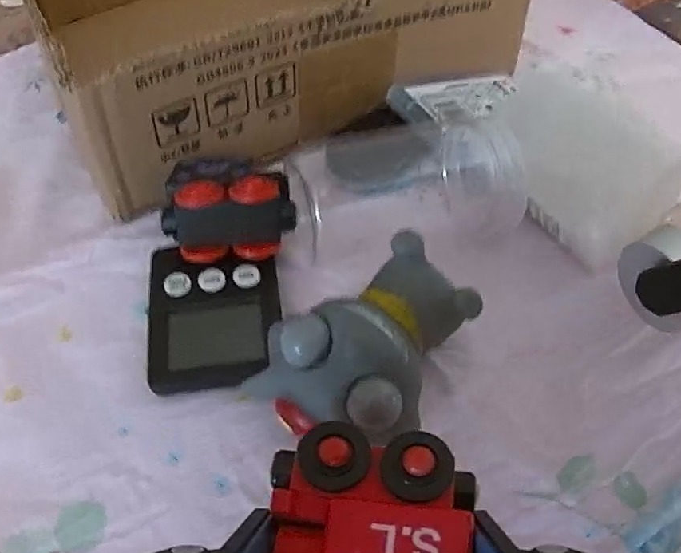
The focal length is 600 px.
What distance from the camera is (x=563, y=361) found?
0.22 meters

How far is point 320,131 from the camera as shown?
0.30 meters

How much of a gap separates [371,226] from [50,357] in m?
0.14

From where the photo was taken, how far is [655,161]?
0.773ft

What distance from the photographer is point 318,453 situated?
0.14 metres

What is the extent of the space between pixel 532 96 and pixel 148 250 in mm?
187

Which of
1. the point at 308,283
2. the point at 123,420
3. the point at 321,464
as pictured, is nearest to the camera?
the point at 321,464

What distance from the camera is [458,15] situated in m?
0.29

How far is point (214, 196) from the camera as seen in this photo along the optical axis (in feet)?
0.72

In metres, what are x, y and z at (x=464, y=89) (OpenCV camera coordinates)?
(0.065, -0.103, 0.308)

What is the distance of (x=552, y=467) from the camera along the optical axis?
7.52 inches

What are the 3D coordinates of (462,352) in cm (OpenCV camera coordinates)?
(4.6, 2.8, 22.1)

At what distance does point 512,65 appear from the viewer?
1.107ft

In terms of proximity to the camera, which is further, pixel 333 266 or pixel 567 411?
pixel 333 266

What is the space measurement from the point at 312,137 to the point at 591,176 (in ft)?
0.45

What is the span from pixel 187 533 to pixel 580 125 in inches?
9.04

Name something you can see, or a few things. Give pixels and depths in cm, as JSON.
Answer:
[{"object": "red toy train", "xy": [379, 533], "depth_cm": 12.4}, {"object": "black digital timer", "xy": [211, 325], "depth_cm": 21.8}, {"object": "grey elephant toy", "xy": [371, 341], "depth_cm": 17.6}, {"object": "dark toy car", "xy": [227, 214], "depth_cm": 22.2}]

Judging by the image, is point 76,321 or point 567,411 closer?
point 567,411
